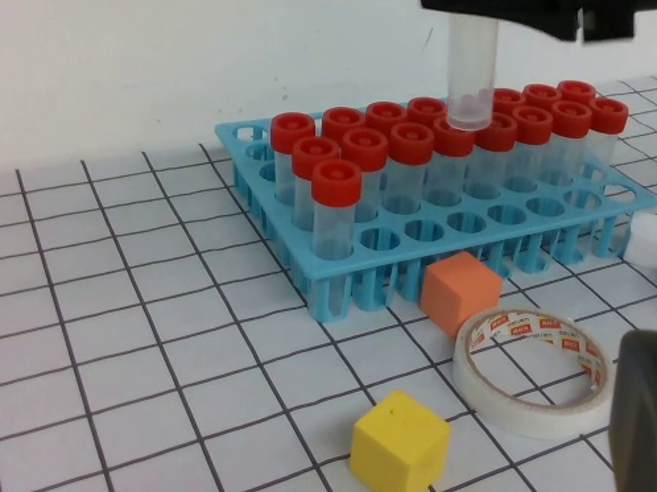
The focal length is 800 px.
If x increases rightward in the image, is the image x of the test tube at <292, 125> minus the image x of the orange cube at <459, 286> positive or negative? -> negative
Starting your eye at the orange cube at <459, 286> in the image and moving it to the test tube at <292, 125>, does your gaze move right or left? -> left
